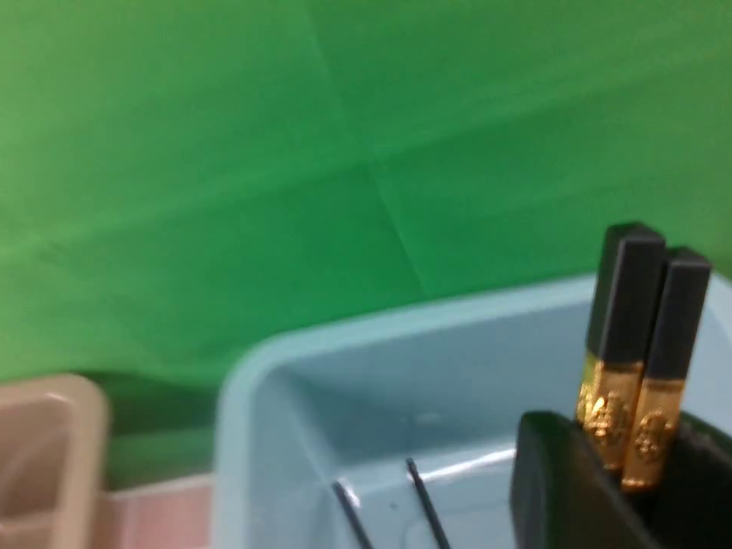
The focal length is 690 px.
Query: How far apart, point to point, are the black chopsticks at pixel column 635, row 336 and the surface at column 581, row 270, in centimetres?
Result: Around 21.0 centimetres.
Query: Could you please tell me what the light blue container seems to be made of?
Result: It seems to be made of plastic.
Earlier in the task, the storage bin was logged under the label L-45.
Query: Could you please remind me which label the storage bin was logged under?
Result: The storage bin was logged under the label L-45.
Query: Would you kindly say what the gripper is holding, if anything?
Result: A pair of black and gold chopsticks
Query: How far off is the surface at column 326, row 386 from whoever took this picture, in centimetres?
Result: Around 30.4 centimetres.
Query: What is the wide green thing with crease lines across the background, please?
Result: A green cloth or sheet
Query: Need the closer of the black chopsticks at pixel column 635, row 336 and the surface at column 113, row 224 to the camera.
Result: The black chopsticks at pixel column 635, row 336.
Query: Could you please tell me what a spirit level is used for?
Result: A spirit level is used to check whether a surface is perfectly horizontal or vertical.
